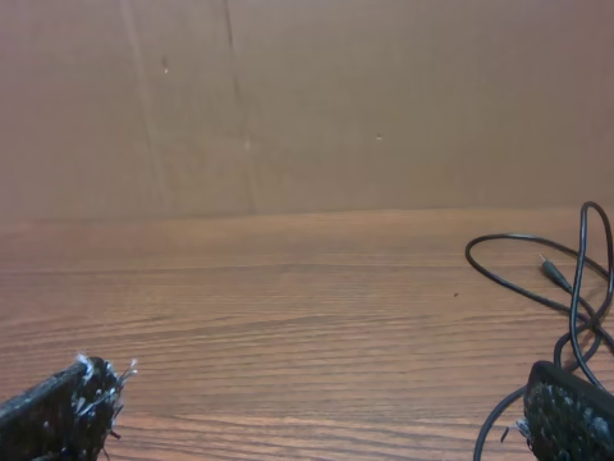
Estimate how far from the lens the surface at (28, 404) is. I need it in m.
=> 0.071
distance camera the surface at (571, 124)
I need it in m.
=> 0.543
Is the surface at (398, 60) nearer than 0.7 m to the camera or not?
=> yes
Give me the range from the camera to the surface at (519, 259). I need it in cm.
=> 46.8
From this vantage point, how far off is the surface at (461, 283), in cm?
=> 43.6
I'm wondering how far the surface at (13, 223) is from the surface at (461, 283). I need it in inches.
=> 28.3
